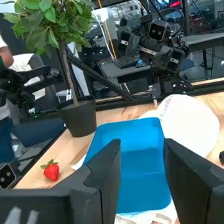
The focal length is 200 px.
**Question:** Gripper-frame vertical error to the box at pixel (131, 165)? No need to be exact.
**Answer:** Moving 17 centimetres down aligns it.

**Question:** If the gripper moves 10 centimetres in the direction it points, is it still short of the box at pixel (131, 165), or not? Reply YES or NO.
**Answer:** YES

